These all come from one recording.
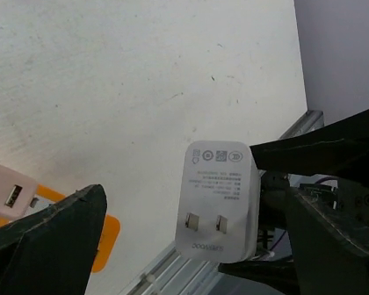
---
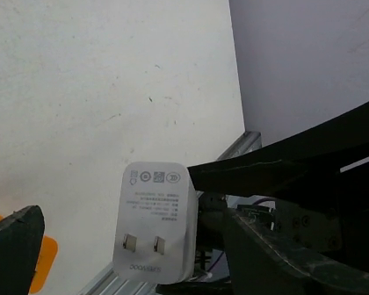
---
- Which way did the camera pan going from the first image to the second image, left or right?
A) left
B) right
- B)
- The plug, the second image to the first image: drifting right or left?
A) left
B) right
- B)
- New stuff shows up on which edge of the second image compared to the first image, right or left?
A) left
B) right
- B)
